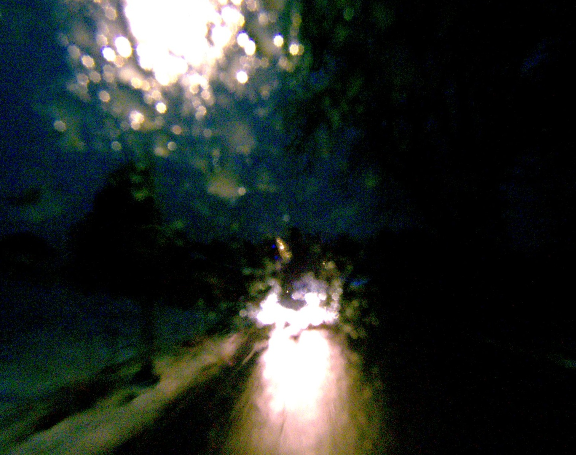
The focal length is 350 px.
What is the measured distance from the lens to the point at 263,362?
24.7 ft

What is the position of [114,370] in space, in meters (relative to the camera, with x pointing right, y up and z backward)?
(-4.12, -3.37, -7.91)

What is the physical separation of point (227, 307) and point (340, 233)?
26.0m

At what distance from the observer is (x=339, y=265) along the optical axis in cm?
5459

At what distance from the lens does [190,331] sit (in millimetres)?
15231

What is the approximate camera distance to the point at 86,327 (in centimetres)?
1488

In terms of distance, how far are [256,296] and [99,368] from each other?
4244 cm

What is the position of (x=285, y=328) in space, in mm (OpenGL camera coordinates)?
(-111, -4068, -13662)

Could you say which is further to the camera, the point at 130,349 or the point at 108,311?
the point at 108,311

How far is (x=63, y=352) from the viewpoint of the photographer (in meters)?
10.1

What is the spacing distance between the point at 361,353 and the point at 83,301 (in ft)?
80.6

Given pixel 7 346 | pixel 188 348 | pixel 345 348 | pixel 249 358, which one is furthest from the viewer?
pixel 7 346

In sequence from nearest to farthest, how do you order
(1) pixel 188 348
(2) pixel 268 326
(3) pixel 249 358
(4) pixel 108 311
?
(3) pixel 249 358 → (1) pixel 188 348 → (2) pixel 268 326 → (4) pixel 108 311

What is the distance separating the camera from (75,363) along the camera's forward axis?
29.7 feet

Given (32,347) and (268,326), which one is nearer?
(32,347)

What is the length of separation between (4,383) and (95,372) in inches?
65.5

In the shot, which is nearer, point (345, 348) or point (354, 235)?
point (345, 348)

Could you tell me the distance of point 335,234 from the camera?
55142 mm

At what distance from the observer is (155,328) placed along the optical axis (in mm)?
15848

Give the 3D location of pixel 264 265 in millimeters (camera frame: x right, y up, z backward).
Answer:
(-4745, -7591, -69906)

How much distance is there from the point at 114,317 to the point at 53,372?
11131 mm

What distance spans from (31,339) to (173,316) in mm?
8986

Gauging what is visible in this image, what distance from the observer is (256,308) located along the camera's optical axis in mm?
27241
